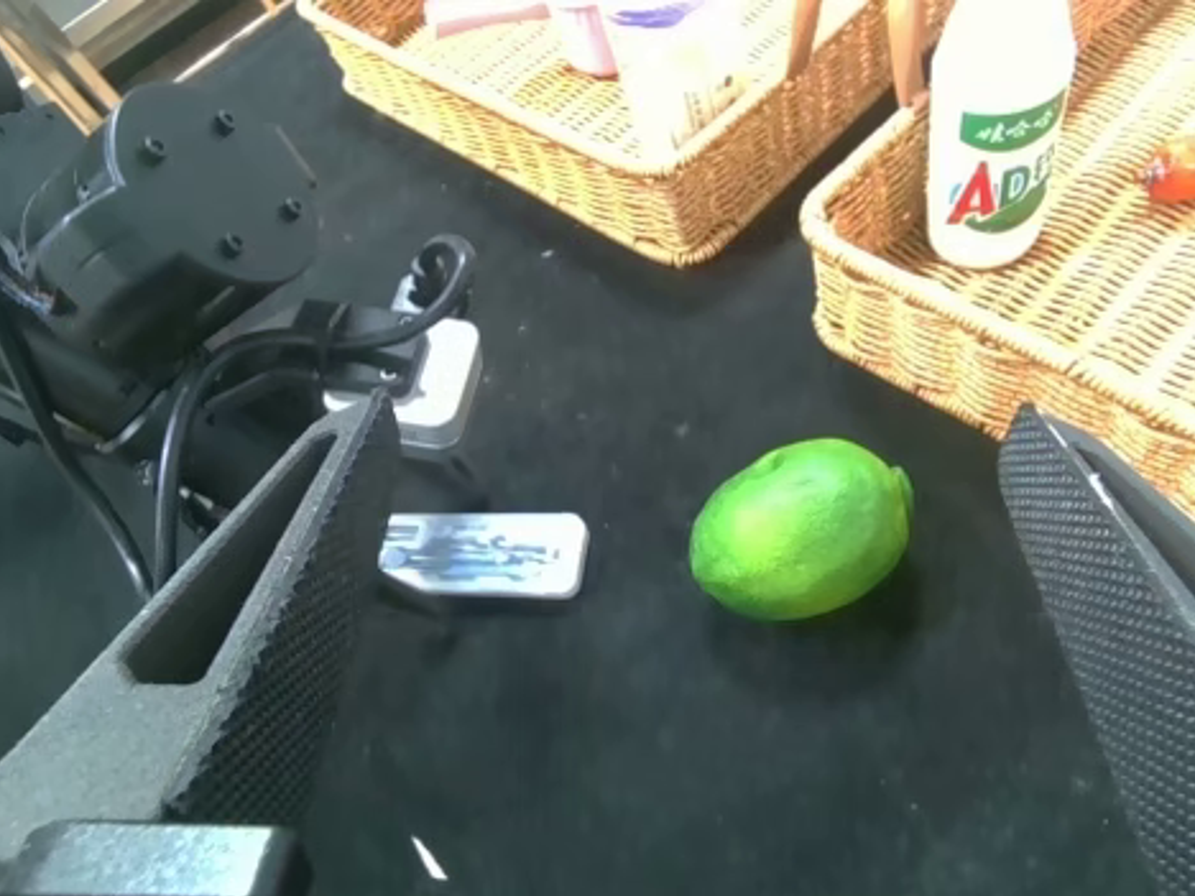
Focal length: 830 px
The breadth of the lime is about 0.08 metres.
